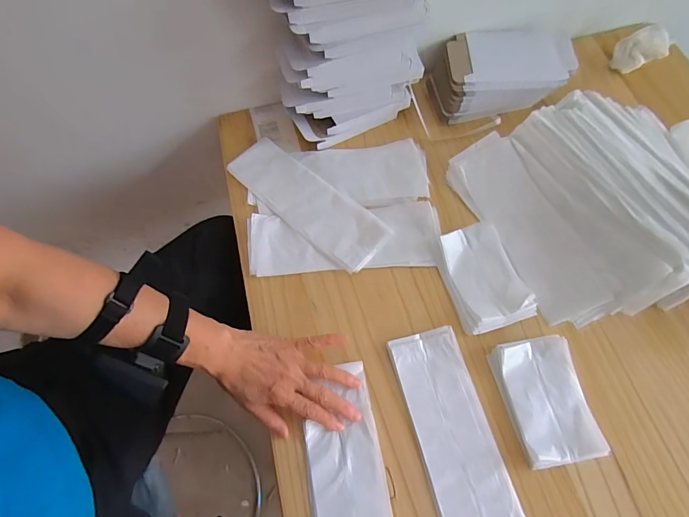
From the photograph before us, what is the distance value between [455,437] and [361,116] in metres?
0.440

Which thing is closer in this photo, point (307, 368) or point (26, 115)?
point (307, 368)

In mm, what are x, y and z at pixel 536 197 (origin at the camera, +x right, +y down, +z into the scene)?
(249, -80, 526)

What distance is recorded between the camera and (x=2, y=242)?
279 millimetres

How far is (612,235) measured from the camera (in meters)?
0.477

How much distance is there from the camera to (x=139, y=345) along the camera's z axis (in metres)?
0.366

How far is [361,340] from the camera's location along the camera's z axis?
0.491 meters

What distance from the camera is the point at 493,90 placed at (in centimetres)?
58.3

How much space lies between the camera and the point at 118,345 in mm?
357

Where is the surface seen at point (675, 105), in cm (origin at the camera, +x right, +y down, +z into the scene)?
(50.4, -23.4, 62.3)

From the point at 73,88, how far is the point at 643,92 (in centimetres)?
85.4

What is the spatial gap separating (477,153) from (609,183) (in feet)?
0.527

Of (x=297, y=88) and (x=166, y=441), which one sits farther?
(x=166, y=441)

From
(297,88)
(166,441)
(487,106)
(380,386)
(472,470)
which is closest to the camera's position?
(472,470)

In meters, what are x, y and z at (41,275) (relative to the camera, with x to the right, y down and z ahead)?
(-0.235, 0.013, 0.297)

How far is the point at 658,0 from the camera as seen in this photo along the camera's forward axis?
0.789 metres

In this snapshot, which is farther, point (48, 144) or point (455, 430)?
point (48, 144)

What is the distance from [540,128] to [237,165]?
0.418 meters

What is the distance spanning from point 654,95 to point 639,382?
1.456 ft

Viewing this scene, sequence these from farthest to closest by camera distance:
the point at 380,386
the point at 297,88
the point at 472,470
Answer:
the point at 297,88
the point at 380,386
the point at 472,470

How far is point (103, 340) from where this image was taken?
346 millimetres

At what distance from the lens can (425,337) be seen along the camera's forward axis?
0.478 meters

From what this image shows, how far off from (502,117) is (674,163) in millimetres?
219
